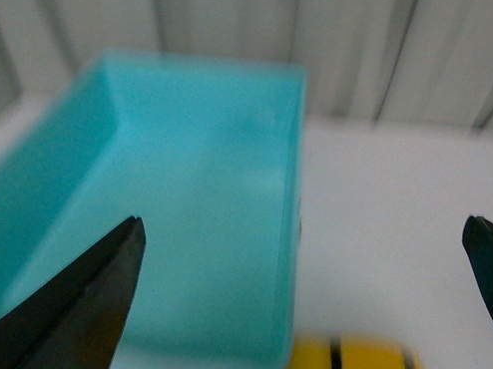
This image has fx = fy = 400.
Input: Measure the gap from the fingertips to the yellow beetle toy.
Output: 209 mm
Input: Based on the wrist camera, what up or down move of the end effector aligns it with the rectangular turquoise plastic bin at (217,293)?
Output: Down: 215 mm
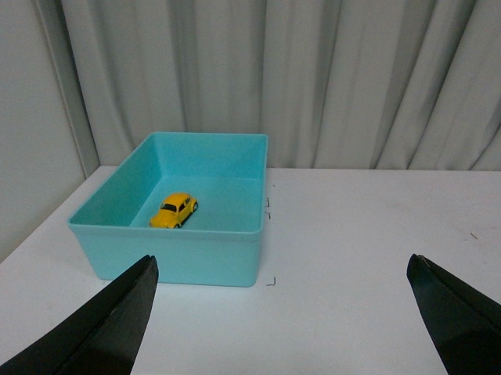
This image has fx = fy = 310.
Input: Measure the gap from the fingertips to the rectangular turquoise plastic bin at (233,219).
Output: 435 mm
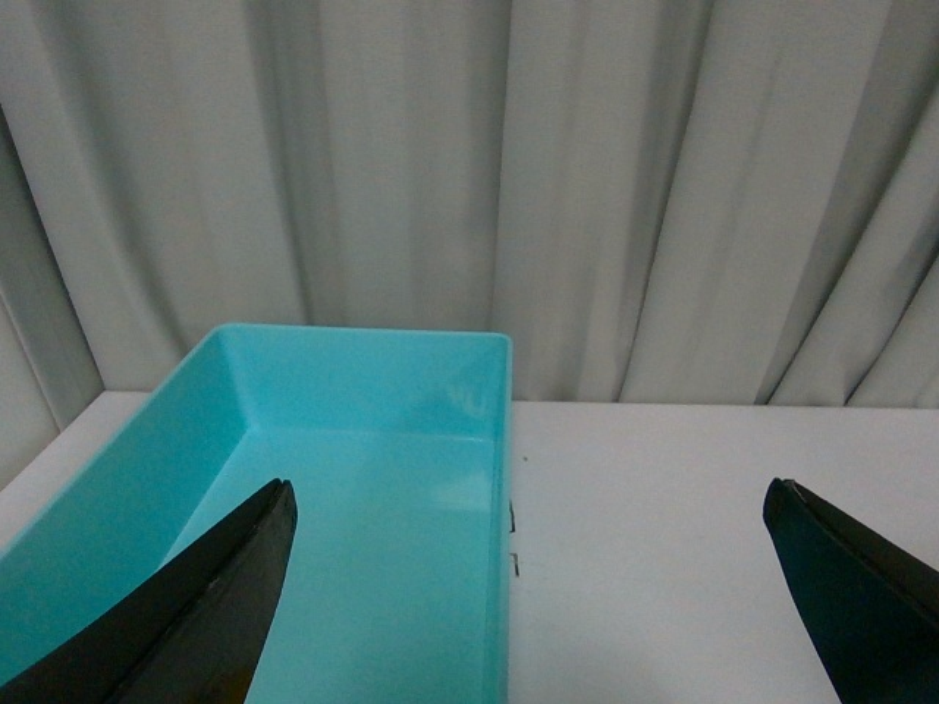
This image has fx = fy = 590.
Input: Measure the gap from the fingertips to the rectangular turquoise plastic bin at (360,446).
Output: 415 mm
